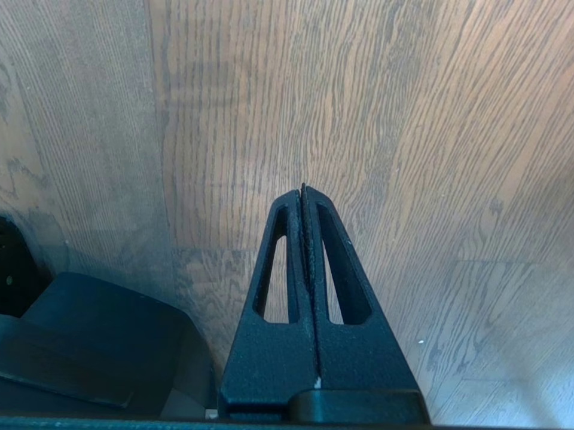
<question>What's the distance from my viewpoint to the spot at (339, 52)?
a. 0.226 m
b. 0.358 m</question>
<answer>b.</answer>
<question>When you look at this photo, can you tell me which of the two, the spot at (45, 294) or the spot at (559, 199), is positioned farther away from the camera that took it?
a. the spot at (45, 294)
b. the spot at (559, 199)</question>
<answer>b.</answer>
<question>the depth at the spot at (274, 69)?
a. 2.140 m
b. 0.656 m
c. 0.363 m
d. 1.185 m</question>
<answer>c.</answer>
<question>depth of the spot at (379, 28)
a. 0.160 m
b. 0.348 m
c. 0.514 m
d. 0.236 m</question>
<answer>b.</answer>
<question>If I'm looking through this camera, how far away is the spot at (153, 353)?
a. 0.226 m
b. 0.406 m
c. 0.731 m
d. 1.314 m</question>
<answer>b.</answer>
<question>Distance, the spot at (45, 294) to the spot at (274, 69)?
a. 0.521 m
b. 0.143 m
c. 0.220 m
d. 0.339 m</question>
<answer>d.</answer>
